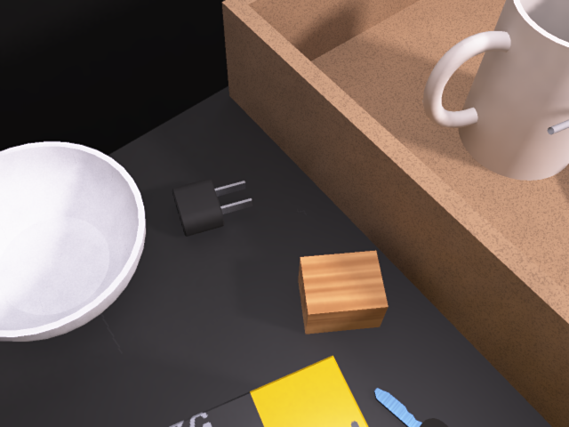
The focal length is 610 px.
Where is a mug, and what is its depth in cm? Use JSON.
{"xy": [512, 91], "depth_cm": 31.9}
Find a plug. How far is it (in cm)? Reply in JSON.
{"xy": [204, 205], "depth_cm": 33.4}
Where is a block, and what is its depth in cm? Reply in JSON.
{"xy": [341, 292], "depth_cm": 29.8}
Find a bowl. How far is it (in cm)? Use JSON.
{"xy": [64, 237], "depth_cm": 33.7}
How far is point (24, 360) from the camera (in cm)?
30.4
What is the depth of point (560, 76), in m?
0.295
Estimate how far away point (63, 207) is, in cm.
34.3
